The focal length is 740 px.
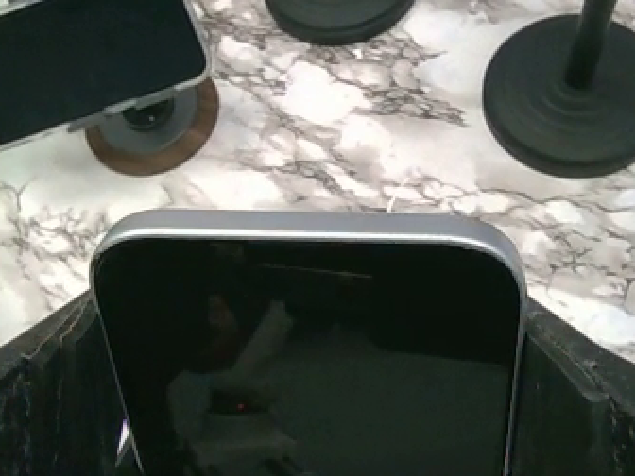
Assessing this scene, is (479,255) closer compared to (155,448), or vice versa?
(479,255)

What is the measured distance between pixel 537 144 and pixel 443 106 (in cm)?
6.9

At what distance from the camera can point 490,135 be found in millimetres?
458

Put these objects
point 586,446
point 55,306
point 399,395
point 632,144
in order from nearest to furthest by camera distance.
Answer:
point 586,446, point 399,395, point 632,144, point 55,306

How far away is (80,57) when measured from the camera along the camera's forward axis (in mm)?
420

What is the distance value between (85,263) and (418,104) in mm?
235

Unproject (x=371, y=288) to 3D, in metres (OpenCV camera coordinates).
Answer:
(0.008, 0.008, 0.114)

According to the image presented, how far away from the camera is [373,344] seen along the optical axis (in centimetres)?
12.0

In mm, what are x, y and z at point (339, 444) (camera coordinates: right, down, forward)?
(4, 37, 132)

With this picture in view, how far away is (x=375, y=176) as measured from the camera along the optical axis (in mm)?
461

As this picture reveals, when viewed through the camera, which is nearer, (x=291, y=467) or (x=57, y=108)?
(x=291, y=467)

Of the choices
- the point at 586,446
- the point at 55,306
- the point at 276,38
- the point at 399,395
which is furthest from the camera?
the point at 276,38

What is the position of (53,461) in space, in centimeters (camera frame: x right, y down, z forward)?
(-3.8, 3.2, 10.8)

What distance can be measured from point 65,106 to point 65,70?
0.022m

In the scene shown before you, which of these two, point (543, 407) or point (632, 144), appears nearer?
point (543, 407)

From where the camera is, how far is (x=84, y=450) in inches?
4.73

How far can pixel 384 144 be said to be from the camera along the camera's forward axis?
0.468 m

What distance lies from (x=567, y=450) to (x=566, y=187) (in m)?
0.360

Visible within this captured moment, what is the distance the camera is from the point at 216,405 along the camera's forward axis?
0.130 m

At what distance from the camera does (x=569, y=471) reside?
99 mm

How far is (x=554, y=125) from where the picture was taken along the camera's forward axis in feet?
1.424
